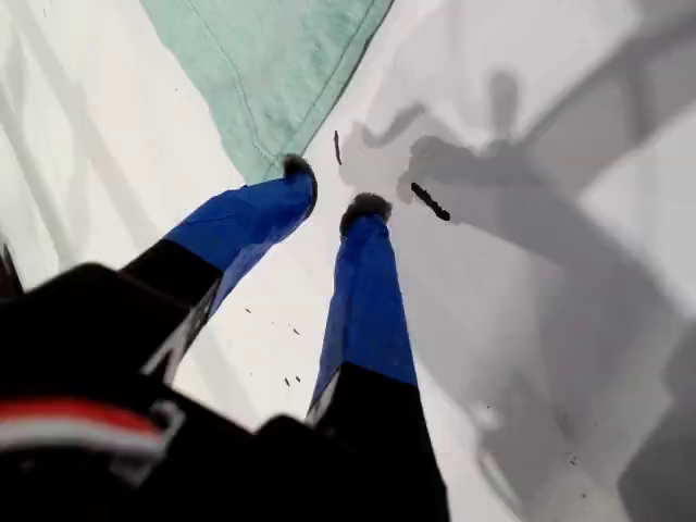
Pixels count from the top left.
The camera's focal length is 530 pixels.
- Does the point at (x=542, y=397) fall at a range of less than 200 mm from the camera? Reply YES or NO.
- YES
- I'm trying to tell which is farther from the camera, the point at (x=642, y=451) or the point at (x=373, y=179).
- the point at (x=373, y=179)
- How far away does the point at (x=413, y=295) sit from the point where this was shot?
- 181 mm
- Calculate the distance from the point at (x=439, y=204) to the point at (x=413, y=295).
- 36 mm
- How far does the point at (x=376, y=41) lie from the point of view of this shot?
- 157 mm
